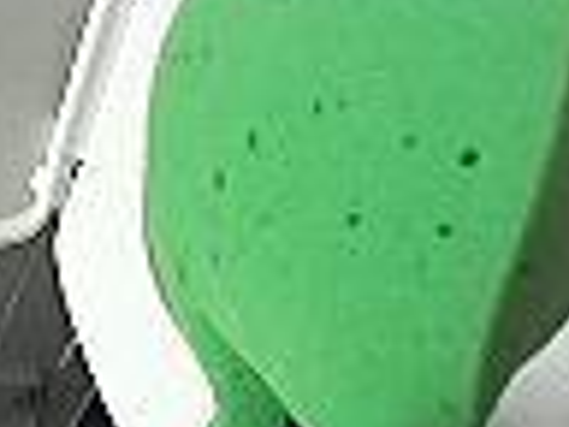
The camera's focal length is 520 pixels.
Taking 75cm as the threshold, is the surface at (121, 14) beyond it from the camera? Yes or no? No
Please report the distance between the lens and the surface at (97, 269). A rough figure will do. It's 36cm away.
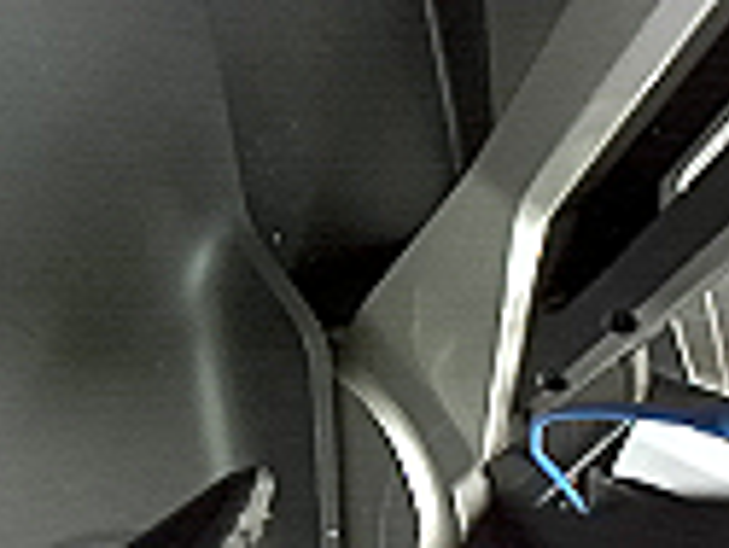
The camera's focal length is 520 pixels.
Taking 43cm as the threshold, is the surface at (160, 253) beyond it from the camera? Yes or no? No
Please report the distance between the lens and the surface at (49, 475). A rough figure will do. It's 19cm away.
